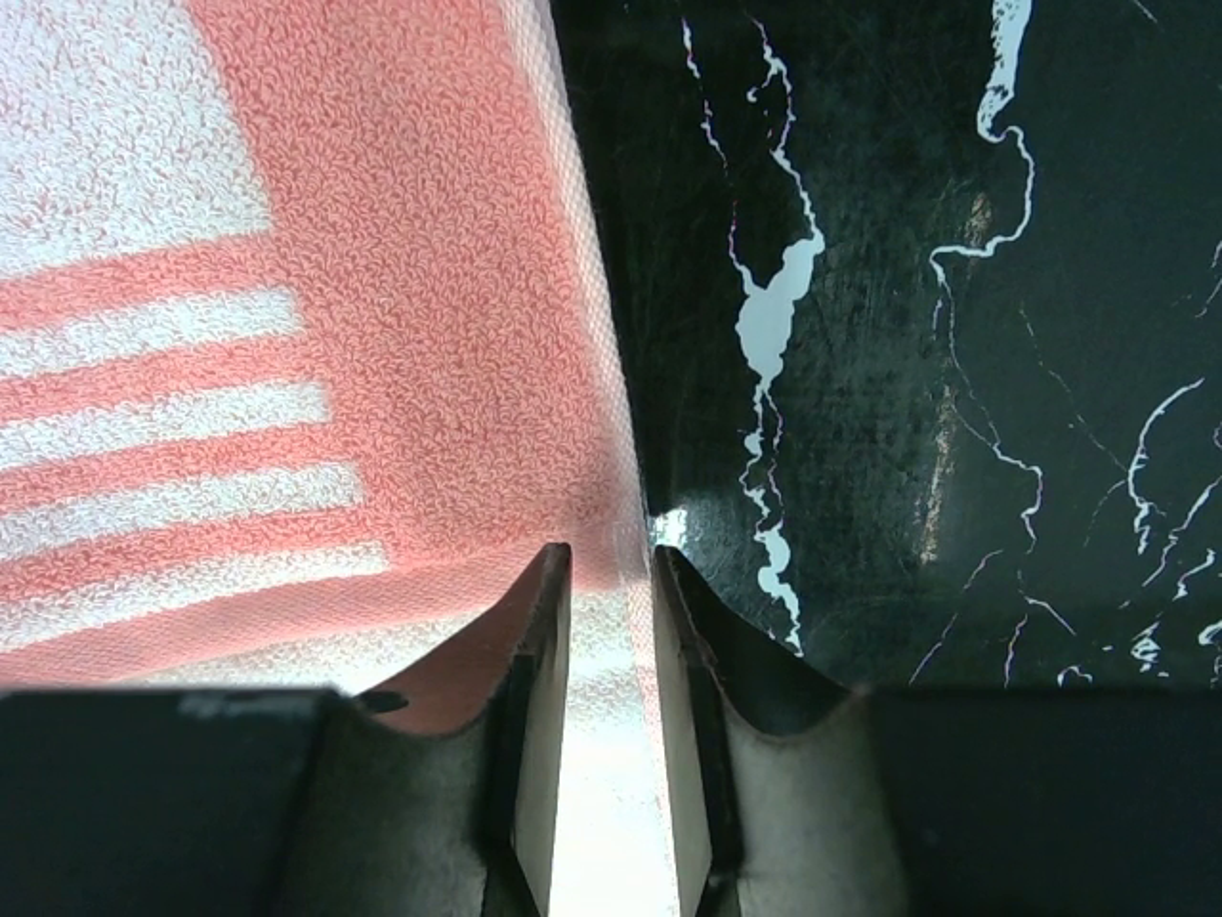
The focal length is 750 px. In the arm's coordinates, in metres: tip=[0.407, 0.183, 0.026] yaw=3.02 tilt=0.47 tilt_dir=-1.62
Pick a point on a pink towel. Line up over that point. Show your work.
Pink towel: at (312, 390)
Spot straight below the gripper: (611, 543)
Error right in the image ≈ -0.056 m
Error up in the image ≈ 0.035 m
Image right, in the arm's axes = (cos(yaw), sin(yaw)) = (cos(3.02), sin(3.02)) = (-0.993, 0.121)
Image up, in the arm's axes = (-sin(yaw), cos(yaw)) = (-0.121, -0.993)
Move = error right × image right + error up × image up = -0.056 × (-0.993, 0.121) + 0.035 × (-0.121, -0.993) = (0.051, -0.042) m
New position = tip + move = (0.407, 0.183) + (0.051, -0.042) = (0.458, 0.141) m
Length of the move = √(0.051² + (-0.042)²) = 0.066 m
Lined up to begin with (within 0.02 m)? 0.066 ≥ 0.02, so no
